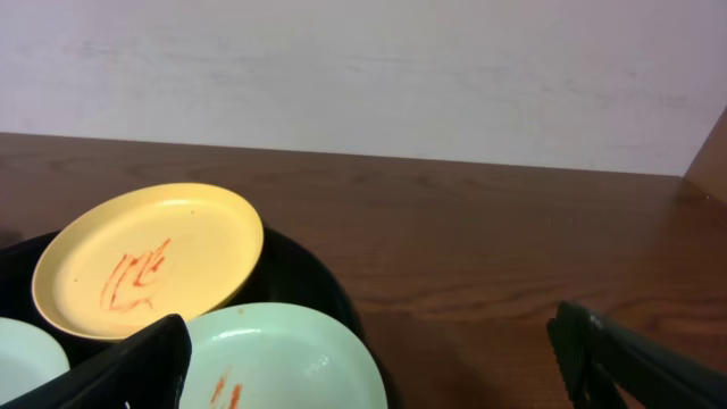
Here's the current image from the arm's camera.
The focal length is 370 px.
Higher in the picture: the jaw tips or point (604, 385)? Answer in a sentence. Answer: The jaw tips are higher in the picture.
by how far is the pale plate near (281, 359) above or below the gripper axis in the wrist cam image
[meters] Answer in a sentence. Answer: The TCP, moving up or down in the tool frame to center on the pale plate near (281, 359), needs to go 0.135 metres down.
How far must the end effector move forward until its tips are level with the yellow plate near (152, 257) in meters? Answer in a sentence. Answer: Only counting the approach direction, the yellow plate near (152, 257) is forward of the fingertip plane by 0.213 metres.
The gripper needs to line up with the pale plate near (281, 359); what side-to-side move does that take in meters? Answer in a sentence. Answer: Lining my fingers up with the pale plate near (281, 359) takes a sideways move of 0.056 metres left.
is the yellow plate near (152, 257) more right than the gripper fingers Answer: No.
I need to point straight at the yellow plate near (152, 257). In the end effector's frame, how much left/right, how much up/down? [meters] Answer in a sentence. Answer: Aligning the claw with the yellow plate near (152, 257) in gripper coordinates takes 0.192 metres left and 0.114 metres down.
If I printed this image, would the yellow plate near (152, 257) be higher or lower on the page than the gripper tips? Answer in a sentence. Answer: The yellow plate near (152, 257) is higher in the image.
